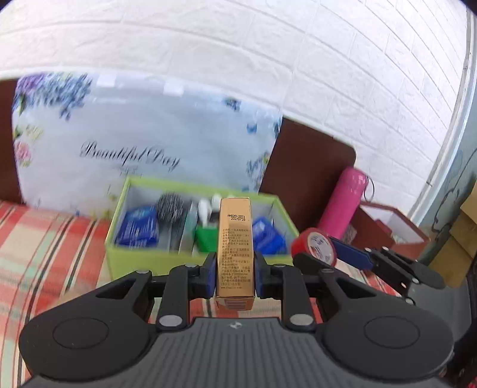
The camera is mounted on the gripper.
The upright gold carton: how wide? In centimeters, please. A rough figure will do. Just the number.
2
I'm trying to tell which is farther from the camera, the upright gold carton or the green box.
green box
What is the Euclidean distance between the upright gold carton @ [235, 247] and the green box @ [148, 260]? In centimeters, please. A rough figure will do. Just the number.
15
